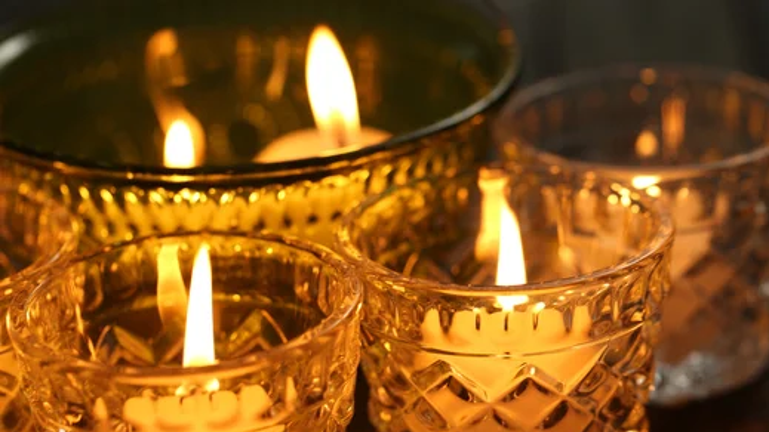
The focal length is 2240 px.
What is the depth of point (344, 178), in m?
0.489
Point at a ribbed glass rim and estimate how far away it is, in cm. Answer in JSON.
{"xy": [202, 370], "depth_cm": 42.4}
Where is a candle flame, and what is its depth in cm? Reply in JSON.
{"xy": [200, 314], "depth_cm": 46.8}
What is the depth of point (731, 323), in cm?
54.4
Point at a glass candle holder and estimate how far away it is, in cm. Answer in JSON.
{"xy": [510, 349], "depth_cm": 46.1}
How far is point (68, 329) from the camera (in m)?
0.469
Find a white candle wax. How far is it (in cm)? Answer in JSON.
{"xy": [510, 345], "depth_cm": 46.1}
